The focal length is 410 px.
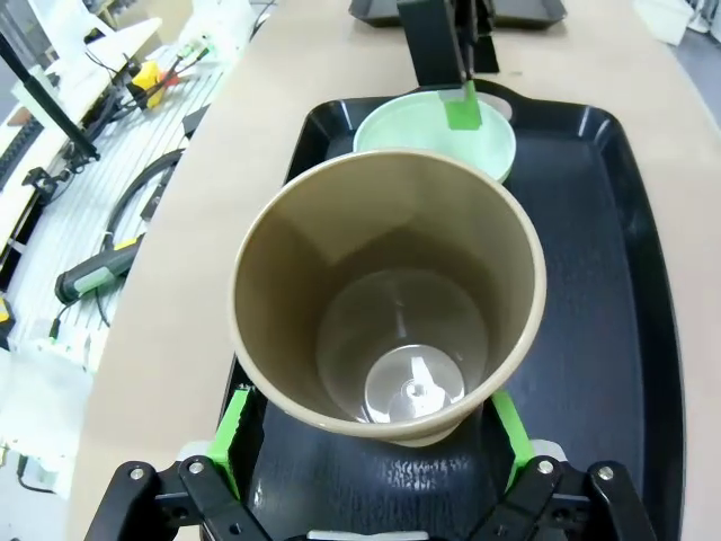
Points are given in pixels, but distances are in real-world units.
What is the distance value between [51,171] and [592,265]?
0.96 meters

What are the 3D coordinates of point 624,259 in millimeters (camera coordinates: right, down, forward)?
(195, -16, 260)

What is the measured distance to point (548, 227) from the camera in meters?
0.28

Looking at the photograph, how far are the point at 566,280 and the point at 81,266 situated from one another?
1.976 ft

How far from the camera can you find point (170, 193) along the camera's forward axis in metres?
0.38

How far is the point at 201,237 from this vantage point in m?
0.35

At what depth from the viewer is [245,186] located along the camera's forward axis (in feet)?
1.20

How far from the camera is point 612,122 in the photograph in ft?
0.96

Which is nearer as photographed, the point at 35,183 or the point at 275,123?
the point at 275,123

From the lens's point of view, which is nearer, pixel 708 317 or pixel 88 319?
pixel 708 317

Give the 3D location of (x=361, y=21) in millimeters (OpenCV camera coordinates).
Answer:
(-2, -355, 483)

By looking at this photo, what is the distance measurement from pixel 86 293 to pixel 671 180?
2.406 feet

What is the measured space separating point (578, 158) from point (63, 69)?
1.40 meters

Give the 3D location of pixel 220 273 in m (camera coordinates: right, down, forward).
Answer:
(-0.118, -0.006, 0.324)

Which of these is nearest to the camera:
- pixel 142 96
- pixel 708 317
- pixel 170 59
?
pixel 708 317

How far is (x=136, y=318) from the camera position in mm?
319

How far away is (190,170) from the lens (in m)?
0.39

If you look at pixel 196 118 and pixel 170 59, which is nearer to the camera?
pixel 196 118

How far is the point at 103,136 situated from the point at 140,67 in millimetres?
177

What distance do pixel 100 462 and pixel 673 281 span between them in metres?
0.47

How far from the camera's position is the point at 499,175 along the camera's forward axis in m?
0.25

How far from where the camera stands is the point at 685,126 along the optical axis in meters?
0.31

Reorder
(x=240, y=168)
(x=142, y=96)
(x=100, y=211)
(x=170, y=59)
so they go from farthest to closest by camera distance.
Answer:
(x=170, y=59) → (x=142, y=96) → (x=100, y=211) → (x=240, y=168)
